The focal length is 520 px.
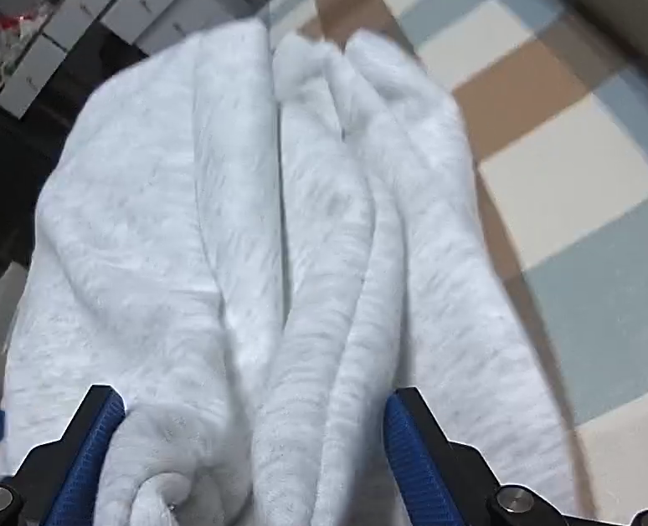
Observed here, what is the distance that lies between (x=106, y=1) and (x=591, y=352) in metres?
1.911

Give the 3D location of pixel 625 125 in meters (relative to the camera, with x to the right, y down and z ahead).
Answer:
(0.123, -0.053, 0.176)

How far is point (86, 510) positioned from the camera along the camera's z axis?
0.278 feet

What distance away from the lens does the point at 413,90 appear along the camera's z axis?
0.230 m

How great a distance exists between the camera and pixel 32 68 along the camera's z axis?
167.5cm

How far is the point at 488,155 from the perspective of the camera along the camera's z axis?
0.221 metres

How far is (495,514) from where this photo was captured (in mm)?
76

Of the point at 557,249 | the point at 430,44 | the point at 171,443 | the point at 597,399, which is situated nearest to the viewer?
the point at 171,443

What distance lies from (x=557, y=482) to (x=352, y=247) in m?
0.089

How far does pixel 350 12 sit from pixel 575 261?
0.324 meters

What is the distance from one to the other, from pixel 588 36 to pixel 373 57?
111mm

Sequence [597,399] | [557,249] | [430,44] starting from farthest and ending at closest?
[430,44] → [557,249] → [597,399]

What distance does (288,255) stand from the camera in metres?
0.165

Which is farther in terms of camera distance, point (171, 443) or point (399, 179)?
point (399, 179)

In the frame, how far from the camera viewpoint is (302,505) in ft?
0.341

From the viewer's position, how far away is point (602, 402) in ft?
0.447

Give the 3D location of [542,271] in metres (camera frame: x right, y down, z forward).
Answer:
(0.079, 0.003, 0.175)

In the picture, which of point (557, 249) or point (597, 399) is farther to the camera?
point (557, 249)

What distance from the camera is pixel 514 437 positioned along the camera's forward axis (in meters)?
0.124

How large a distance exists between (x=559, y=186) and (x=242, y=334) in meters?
0.133

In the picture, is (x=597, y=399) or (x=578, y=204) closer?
(x=597, y=399)

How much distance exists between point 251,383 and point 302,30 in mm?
409

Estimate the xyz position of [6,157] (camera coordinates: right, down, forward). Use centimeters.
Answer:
(-139.7, -47.6, 194.2)
